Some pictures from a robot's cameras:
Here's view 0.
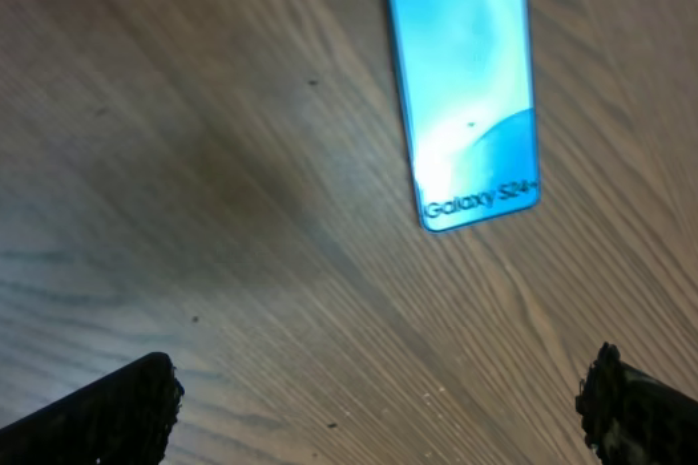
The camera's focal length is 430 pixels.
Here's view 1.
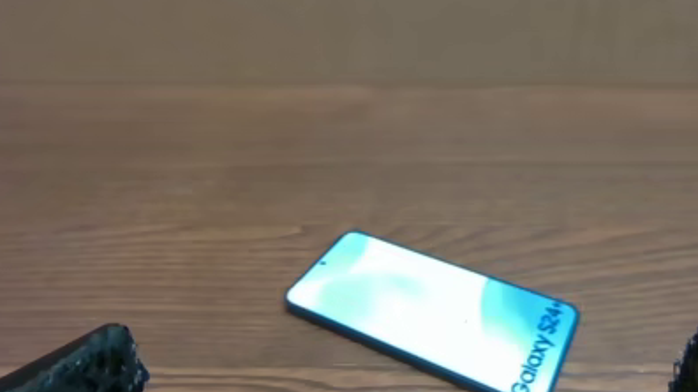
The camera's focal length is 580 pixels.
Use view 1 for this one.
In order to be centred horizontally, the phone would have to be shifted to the left.
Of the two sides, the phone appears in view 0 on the right.
